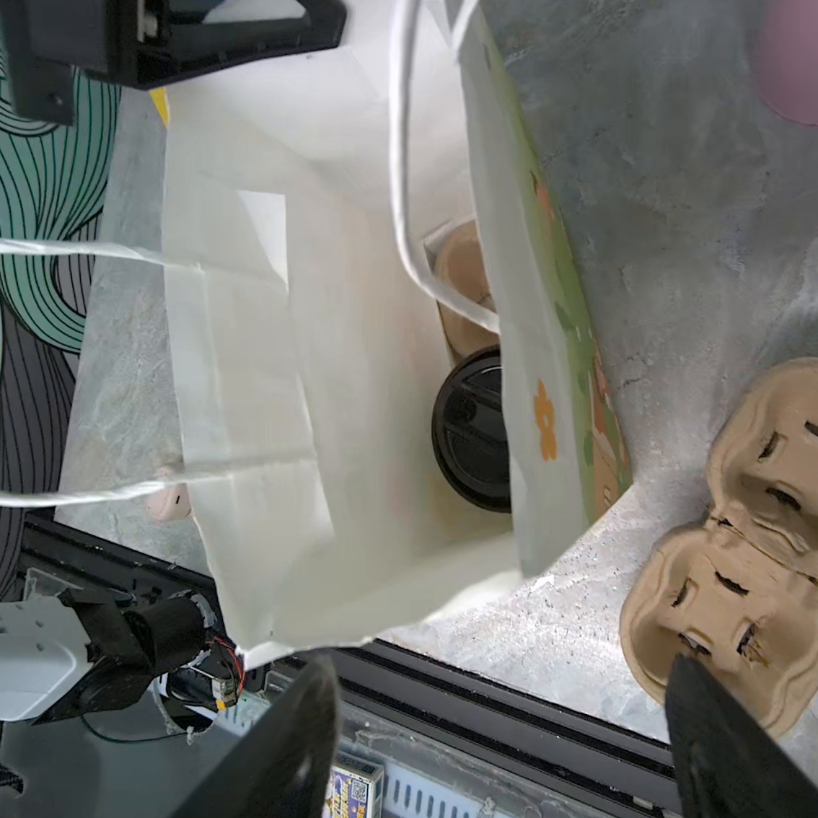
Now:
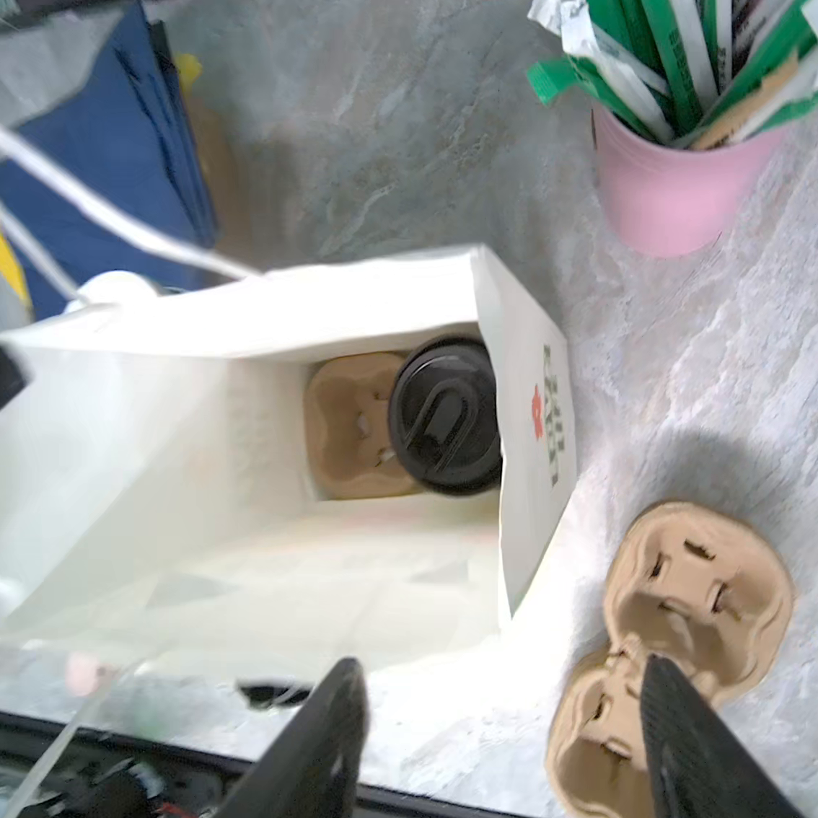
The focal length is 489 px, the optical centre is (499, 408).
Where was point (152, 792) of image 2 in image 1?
[206, 622]
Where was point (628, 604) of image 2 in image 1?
[735, 473]
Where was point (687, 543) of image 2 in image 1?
[808, 423]
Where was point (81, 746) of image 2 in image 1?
[149, 572]
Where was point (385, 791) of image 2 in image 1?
[432, 662]
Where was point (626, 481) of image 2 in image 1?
[741, 363]
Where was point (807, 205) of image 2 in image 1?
out of view
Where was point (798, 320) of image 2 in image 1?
out of view
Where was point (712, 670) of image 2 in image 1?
out of view
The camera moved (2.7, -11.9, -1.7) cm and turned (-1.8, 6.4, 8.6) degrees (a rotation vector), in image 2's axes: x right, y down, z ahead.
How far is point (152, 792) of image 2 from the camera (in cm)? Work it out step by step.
Match in image 1: (206, 622)
Lens distortion: small, but non-square pixels can throw off triangulation
Estimated depth ≈ 47.9 cm
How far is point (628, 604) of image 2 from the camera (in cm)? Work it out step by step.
Match in image 1: (735, 473)
Lens distortion: small, but non-square pixels can throw off triangulation
Estimated depth ≈ 33.7 cm
